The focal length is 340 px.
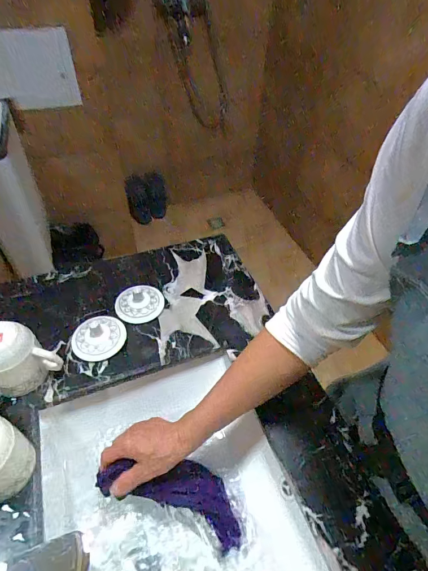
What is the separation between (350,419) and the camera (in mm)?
446

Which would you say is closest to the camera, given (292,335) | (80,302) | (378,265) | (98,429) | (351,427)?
(378,265)

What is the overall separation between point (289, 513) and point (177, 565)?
0.167 meters

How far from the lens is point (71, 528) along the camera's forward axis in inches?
19.14

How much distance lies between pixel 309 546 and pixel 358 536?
7.9cm

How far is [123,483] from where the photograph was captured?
0.454 meters

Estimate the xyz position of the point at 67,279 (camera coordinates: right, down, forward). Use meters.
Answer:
(-0.279, -0.011, 0.652)

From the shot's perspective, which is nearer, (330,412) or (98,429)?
(330,412)

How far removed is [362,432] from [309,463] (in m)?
0.082

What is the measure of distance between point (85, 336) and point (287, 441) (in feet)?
1.125

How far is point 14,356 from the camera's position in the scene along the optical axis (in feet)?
1.514

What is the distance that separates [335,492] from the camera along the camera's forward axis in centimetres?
42.2

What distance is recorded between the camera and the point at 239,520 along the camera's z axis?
0.492 meters

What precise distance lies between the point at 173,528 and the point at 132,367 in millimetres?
239

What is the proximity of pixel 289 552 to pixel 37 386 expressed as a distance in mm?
414

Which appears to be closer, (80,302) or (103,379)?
(103,379)

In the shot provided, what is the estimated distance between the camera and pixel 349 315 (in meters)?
0.335

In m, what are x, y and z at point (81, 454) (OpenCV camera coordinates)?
(-0.205, 0.260, 0.530)

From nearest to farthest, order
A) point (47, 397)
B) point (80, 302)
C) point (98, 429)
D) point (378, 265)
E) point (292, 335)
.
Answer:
point (378, 265) < point (292, 335) < point (47, 397) < point (98, 429) < point (80, 302)

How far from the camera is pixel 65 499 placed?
19.67 inches

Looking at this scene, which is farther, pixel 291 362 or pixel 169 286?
pixel 169 286

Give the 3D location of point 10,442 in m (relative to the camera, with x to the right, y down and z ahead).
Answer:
(-0.231, 0.178, 0.390)

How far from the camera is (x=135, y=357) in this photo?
545 millimetres
